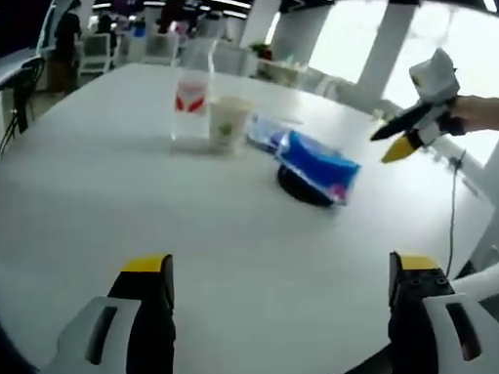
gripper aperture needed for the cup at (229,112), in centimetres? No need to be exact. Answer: About 6 centimetres.
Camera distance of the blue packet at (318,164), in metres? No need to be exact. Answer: About 0.31 metres.
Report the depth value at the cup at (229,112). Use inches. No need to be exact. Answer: About 12 inches.
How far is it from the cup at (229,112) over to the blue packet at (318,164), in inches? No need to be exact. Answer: About 6 inches.
